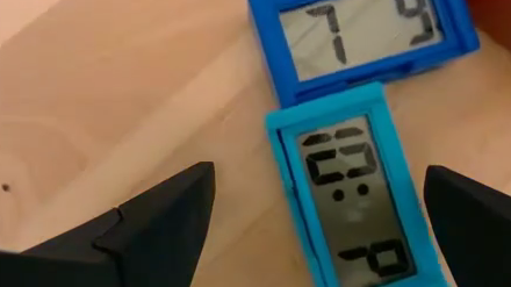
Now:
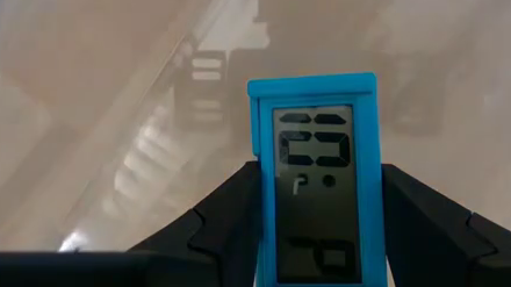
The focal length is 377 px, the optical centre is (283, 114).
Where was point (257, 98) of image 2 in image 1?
moved
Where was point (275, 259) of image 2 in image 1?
moved
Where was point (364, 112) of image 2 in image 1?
moved
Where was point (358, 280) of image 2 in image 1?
moved
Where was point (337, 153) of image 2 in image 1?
moved
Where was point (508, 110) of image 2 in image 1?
out of view
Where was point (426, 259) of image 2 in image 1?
on the gripper
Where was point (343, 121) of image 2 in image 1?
moved
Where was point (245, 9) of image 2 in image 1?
out of view
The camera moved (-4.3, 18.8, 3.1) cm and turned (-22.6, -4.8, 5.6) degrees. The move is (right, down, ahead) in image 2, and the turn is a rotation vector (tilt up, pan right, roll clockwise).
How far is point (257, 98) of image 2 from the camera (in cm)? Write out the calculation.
Match in image 1: it moved, so can't triangulate
Depth by eye ≈ 9.9 cm
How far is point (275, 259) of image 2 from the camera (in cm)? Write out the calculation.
Match in image 1: it moved, so can't triangulate
Depth by eye ≈ 9.5 cm
